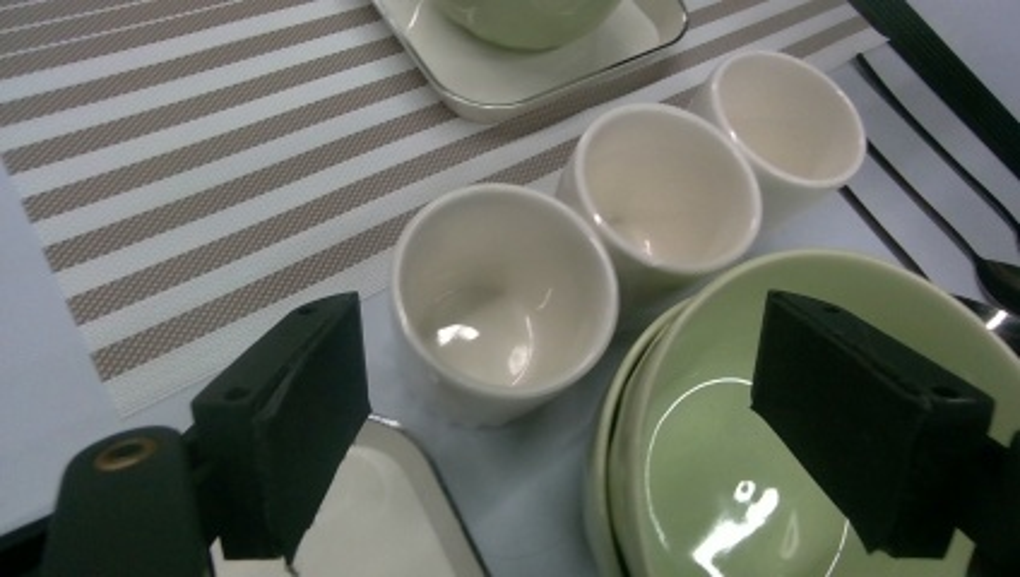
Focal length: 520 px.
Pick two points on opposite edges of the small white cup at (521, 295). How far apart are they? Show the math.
Real size ~ 6.2 cm
Edges: (397, 329), (611, 271)
Apparent size = sqrt((611 - 397)**2 + (329 - 271)**2) = 222 px
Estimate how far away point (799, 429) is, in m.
0.088
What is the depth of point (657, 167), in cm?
19.5
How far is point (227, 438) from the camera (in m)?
0.064
